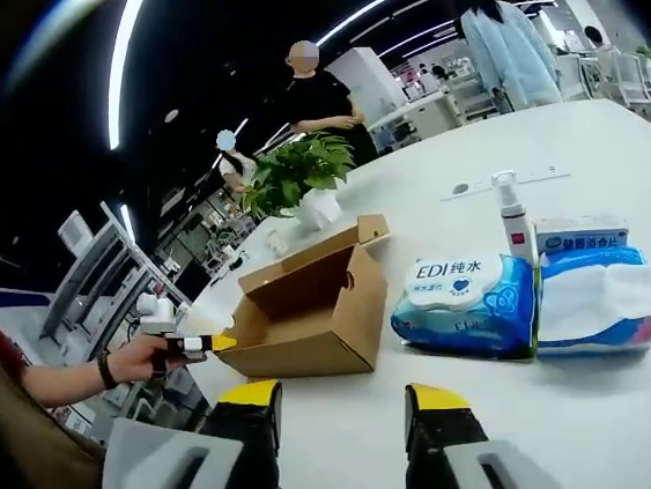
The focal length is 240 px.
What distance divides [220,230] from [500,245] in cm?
577.3

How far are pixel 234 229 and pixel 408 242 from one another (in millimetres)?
5556

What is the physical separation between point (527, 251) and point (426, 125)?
3135mm

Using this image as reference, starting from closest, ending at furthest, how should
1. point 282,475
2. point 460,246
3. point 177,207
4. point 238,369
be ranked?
point 282,475
point 460,246
point 238,369
point 177,207

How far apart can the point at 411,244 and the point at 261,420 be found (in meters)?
0.395

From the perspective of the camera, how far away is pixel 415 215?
1.600ft

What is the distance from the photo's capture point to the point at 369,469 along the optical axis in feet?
0.508

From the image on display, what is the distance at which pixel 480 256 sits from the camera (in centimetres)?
20.3

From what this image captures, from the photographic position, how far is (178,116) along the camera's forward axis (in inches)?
106.44

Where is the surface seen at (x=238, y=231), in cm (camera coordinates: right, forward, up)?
(-203.9, 549.7, 33.0)

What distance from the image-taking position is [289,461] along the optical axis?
0.206 m

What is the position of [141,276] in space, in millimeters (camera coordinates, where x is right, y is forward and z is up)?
(-1682, 1746, -233)

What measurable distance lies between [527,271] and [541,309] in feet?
0.213

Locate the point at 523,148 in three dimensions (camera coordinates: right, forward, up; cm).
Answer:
(46.4, 41.2, 25.2)

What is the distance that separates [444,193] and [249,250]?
115.6cm

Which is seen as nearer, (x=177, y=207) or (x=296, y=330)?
(x=296, y=330)

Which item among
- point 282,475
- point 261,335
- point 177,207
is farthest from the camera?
point 177,207

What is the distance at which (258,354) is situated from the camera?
12.37 inches

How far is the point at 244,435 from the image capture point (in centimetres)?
5.9

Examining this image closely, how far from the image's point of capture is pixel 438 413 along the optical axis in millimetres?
69

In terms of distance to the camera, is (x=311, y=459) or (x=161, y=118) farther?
(x=161, y=118)

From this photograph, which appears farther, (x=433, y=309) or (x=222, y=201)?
(x=222, y=201)

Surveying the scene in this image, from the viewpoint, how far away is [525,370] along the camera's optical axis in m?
0.140
